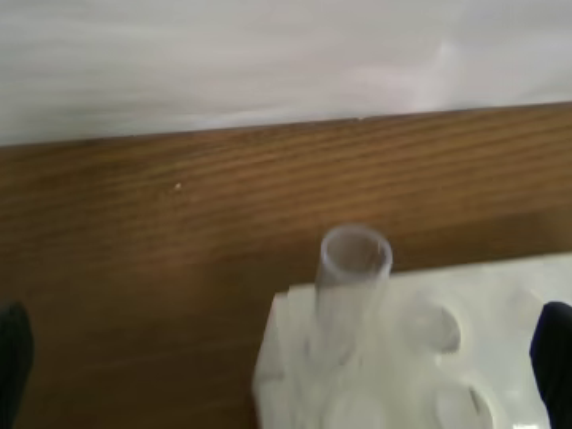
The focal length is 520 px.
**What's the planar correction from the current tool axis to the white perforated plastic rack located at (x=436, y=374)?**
4.3 centimetres to the right, then 4.6 centimetres down

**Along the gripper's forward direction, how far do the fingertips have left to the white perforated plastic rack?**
3.0 centimetres

